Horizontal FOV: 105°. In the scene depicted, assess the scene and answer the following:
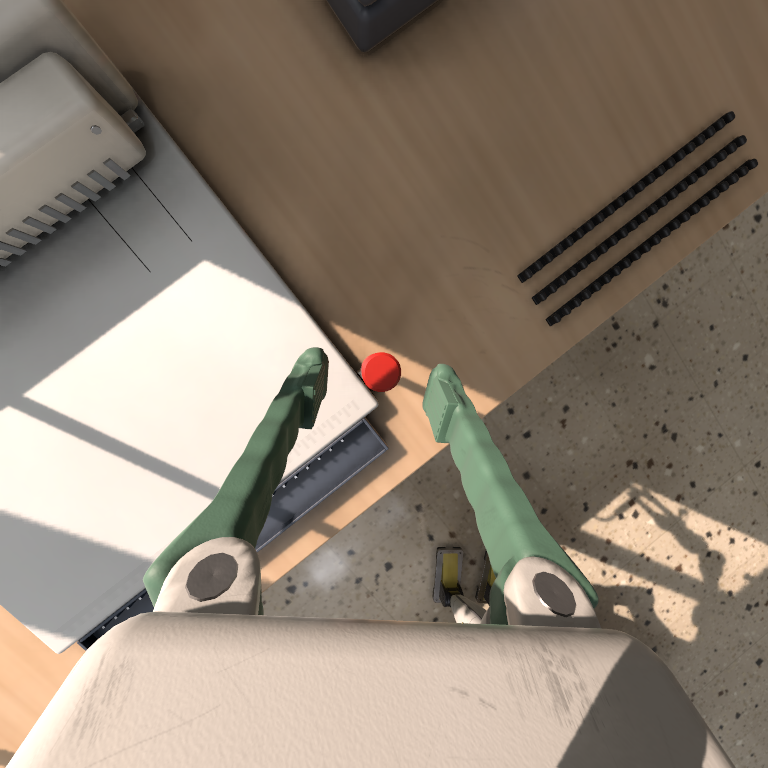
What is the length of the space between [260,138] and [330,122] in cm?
6.7

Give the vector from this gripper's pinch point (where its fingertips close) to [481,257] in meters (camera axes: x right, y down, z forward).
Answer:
(0.104, -0.129, 0.122)

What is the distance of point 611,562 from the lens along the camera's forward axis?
1263mm

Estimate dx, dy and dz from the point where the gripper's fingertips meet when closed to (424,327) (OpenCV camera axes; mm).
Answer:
(46, -57, 122)

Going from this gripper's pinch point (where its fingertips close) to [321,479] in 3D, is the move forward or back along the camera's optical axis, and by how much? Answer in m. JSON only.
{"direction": "forward", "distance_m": 0.116}

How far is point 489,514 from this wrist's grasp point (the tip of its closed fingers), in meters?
0.098

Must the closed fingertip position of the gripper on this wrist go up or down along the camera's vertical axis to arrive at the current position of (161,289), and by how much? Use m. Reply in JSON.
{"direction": "up", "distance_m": 0.080}

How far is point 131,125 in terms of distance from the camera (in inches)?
9.13

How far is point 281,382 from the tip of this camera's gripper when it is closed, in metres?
0.130

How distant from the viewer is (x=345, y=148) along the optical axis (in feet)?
0.904

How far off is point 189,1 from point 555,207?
0.381 m

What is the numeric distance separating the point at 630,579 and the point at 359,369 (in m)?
1.737

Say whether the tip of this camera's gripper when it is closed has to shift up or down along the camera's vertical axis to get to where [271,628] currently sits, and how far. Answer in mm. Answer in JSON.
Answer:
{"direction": "down", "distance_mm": 41}

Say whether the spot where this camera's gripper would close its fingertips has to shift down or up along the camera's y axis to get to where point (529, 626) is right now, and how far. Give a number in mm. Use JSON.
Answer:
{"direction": "down", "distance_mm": 47}

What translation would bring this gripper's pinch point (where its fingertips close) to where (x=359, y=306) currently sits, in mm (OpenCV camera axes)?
(-21, -76, 113)

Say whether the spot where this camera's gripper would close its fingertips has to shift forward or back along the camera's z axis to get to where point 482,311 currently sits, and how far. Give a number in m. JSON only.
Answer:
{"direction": "forward", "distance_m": 0.127}

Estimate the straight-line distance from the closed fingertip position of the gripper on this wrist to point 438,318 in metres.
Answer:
0.152

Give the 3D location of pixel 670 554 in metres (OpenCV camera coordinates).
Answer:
(1.276, 0.759, 1.293)

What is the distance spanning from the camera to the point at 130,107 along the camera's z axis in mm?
229

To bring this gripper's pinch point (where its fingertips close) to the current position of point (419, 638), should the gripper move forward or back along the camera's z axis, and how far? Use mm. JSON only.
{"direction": "back", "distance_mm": 128}
